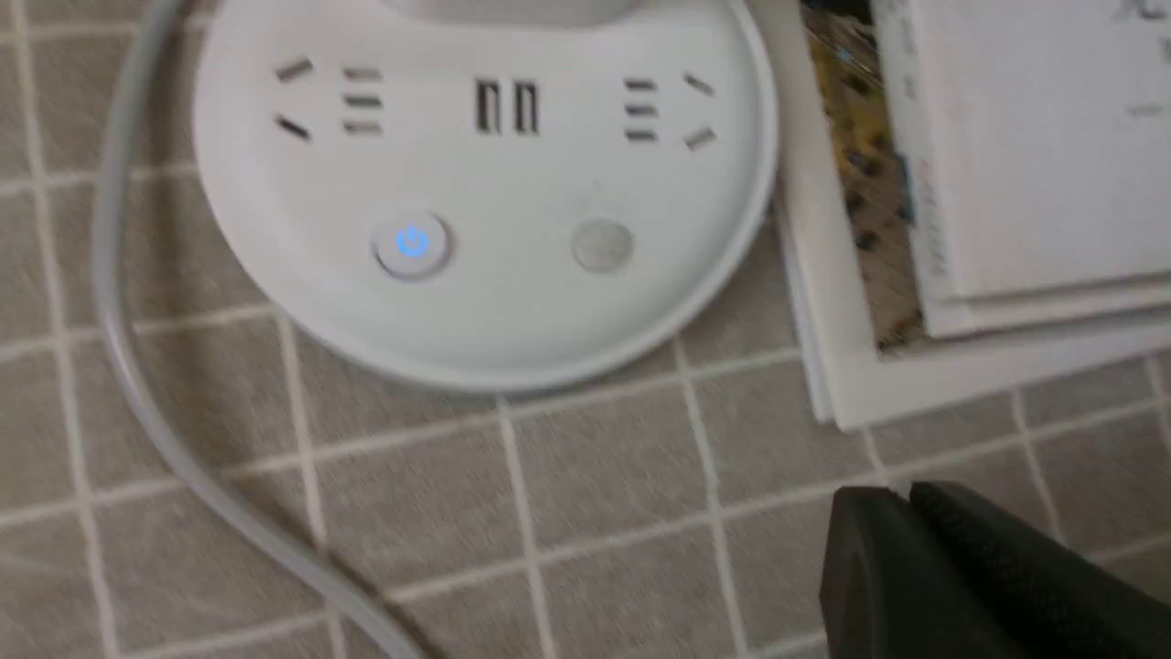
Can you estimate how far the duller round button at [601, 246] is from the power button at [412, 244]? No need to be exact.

Looks like 42 millimeters.

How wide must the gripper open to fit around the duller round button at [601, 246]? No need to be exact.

Something like 14 millimeters.

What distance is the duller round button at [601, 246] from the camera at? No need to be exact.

188 millimeters or so.

